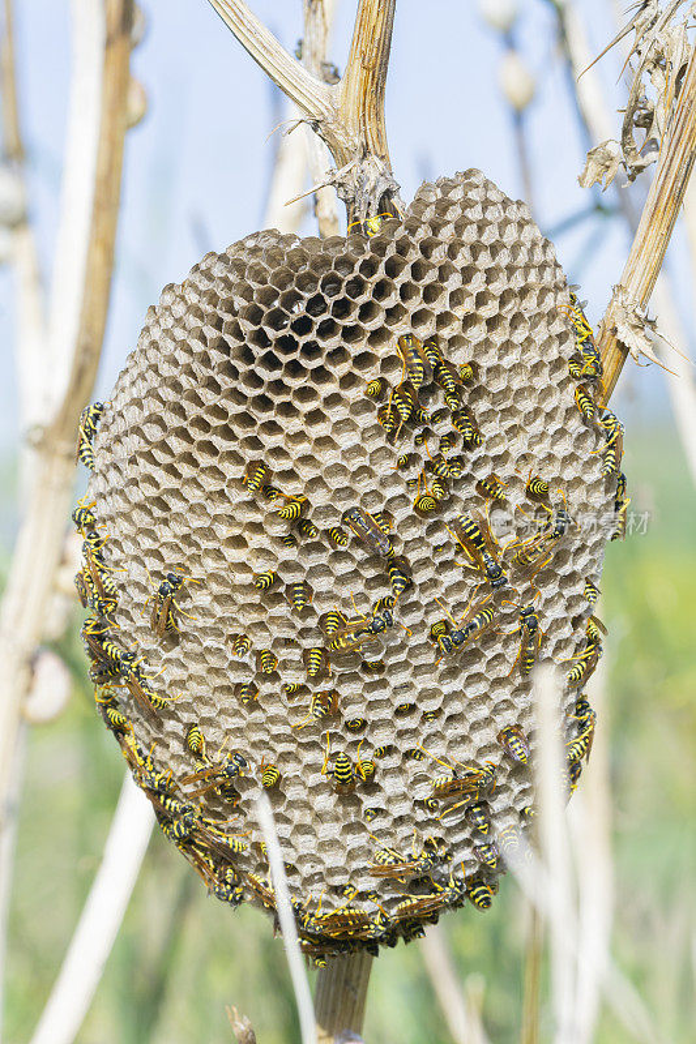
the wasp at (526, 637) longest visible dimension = 1.5 cm.
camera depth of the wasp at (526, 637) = 24.6 cm.
